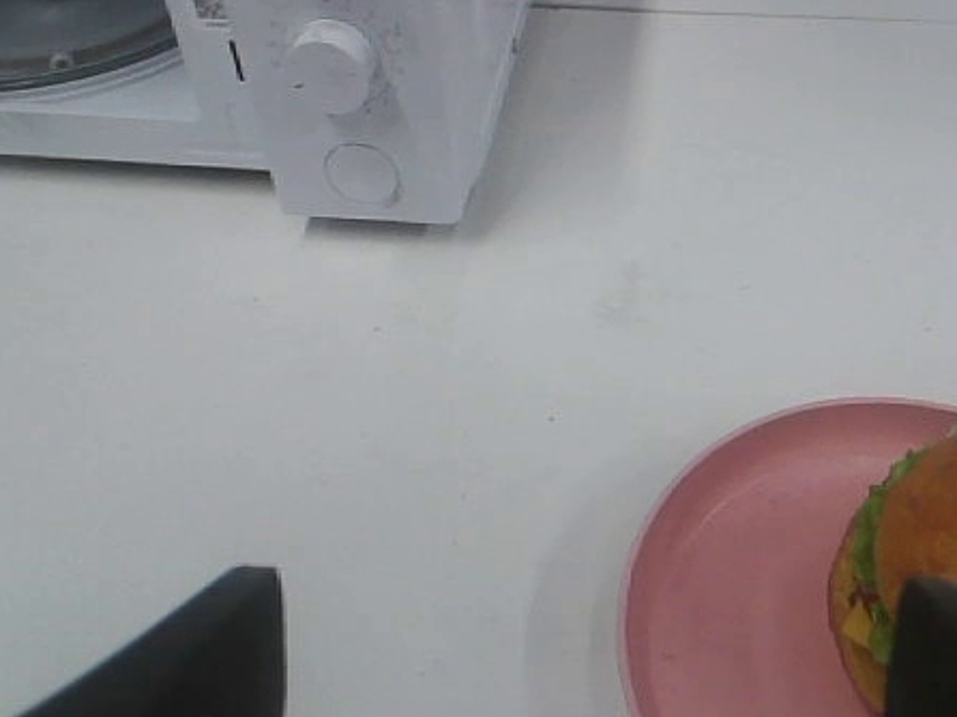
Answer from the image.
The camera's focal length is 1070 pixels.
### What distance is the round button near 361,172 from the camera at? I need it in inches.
20.3 inches.

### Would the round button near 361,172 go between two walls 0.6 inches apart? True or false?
False.

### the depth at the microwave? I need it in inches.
17.6 inches.

